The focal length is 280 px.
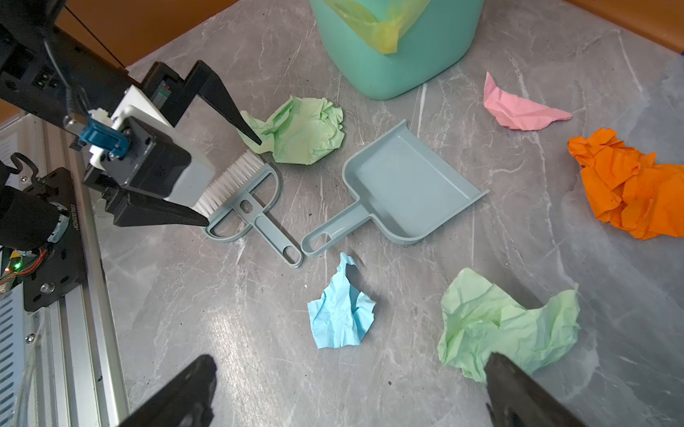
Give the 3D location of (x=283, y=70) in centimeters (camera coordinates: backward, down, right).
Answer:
(-43.6, -21.1, -9.1)

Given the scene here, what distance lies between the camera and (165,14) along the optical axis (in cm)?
54.2

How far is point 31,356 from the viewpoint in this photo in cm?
32.0

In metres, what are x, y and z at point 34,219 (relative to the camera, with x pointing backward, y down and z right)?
(-0.348, 0.007, -0.375)

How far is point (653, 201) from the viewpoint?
0.239 meters

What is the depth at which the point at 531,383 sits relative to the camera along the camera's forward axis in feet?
0.245

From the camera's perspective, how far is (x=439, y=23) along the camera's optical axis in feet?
0.965

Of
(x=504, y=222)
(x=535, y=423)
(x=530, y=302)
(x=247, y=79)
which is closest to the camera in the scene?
(x=535, y=423)

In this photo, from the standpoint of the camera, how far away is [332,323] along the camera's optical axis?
10.39 inches

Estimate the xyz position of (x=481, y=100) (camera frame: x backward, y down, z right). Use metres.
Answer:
(-0.341, -0.134, 0.176)

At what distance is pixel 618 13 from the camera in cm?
36.7

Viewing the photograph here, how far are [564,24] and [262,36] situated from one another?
0.461 m

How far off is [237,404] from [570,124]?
442 millimetres

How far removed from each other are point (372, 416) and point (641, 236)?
0.924ft

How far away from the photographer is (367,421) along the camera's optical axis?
23.3 cm

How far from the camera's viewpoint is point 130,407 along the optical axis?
0.909ft

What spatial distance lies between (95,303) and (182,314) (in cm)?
11.9

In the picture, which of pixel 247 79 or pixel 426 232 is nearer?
pixel 426 232

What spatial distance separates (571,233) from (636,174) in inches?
2.98

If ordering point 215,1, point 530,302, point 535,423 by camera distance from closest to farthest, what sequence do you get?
1. point 535,423
2. point 530,302
3. point 215,1

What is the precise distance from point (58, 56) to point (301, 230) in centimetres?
22.4

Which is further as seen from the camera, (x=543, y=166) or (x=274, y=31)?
(x=274, y=31)
